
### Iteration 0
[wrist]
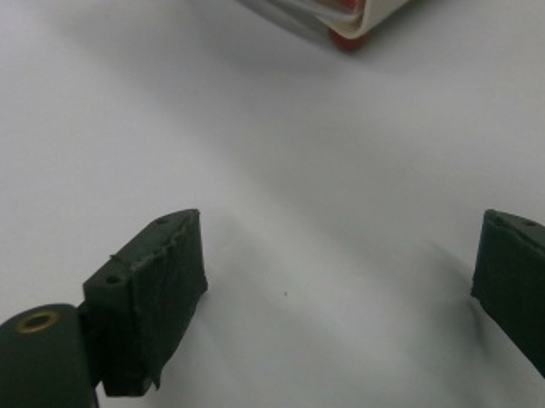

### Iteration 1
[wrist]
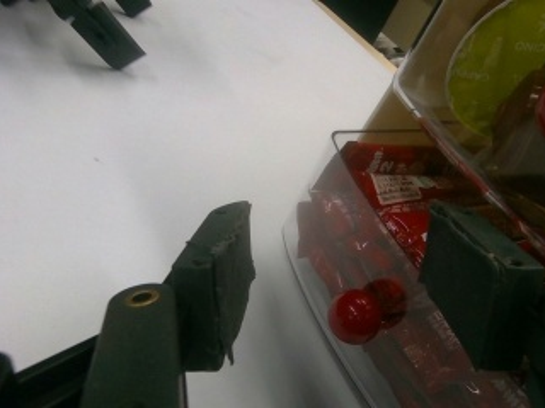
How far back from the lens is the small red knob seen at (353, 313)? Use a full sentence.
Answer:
The distance from the camera to the small red knob seen at (353, 313) comes out to 103 millimetres.
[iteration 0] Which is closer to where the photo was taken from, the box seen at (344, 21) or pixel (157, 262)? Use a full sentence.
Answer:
From the camera's viewpoint, the closer of the box seen at (344, 21) and pixel (157, 262) is pixel (157, 262).
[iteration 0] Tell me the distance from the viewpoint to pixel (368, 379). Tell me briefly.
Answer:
In camera coordinates, pixel (368, 379) has a depth of 92 millimetres.
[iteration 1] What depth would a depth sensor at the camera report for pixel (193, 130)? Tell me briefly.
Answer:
In camera coordinates, pixel (193, 130) has a depth of 247 millimetres.
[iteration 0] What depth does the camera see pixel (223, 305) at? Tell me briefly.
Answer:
The range from the camera to pixel (223, 305) is 104 millimetres.
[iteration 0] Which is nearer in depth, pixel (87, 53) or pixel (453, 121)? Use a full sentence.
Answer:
For pixel (87, 53) versus pixel (453, 121), closer to the camera is pixel (453, 121).
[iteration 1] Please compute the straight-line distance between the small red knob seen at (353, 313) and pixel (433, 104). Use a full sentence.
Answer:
The Euclidean distance from the small red knob seen at (353, 313) to pixel (433, 104) measures 76 millimetres.
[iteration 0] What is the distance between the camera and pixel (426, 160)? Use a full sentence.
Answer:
The estimated depth of pixel (426, 160) from the camera is 123 millimetres.
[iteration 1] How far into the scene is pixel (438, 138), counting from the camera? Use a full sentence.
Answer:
The distance from the camera to pixel (438, 138) comes out to 112 millimetres.
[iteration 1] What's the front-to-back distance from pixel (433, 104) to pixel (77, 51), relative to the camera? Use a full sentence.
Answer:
Seen from the camera, pixel (77, 51) lies further off than pixel (433, 104) by about 138 millimetres.
